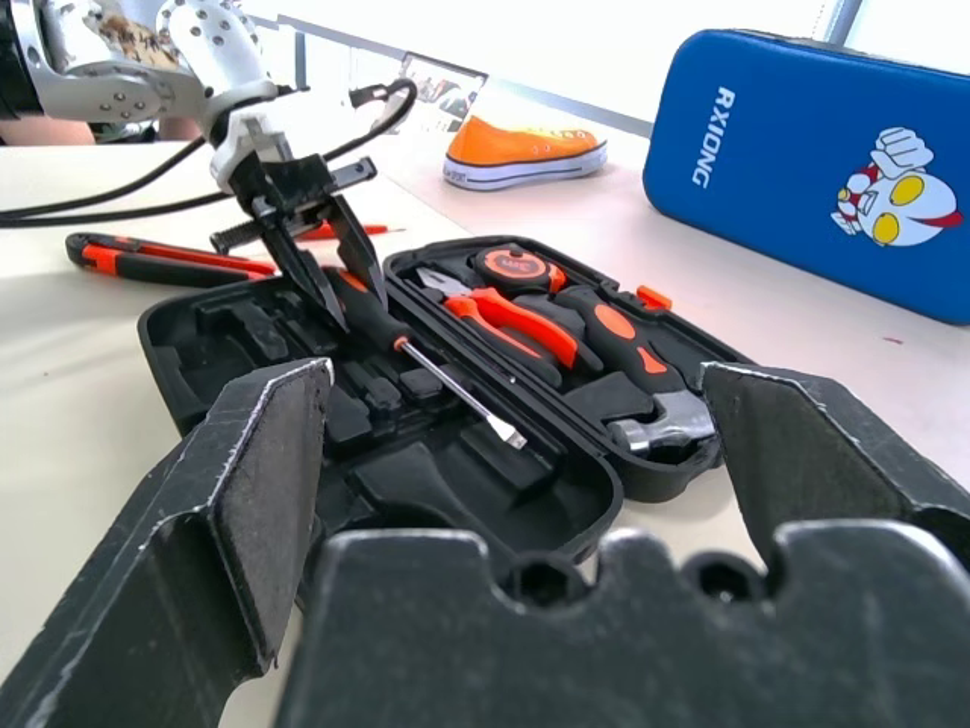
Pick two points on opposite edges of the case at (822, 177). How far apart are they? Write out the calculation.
Physical span ≈ 19.9 cm
Edge pixels: (801, 267), (852, 51)
Apparent span = √((852 - 801)² + (267 - 51)²) = 222 px
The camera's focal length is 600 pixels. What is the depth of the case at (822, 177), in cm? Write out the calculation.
Depth = focal length × physical span / apparent span = 600 × 19.9 / 222 = 53.8 cm
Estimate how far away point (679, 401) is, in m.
0.336
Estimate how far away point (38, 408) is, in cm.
28.4
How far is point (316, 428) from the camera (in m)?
0.096
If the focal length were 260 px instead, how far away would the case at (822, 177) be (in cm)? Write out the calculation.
Depth = focal length × physical span / apparent span = 260 × 19.9 / 222 = 23.3 cm
